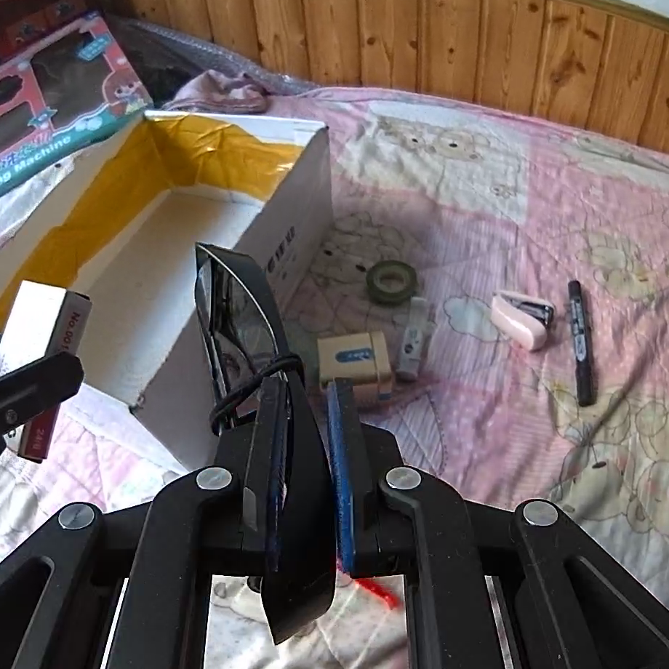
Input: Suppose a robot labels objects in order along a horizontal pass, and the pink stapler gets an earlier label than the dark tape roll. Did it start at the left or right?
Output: right
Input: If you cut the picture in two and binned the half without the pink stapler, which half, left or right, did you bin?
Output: left
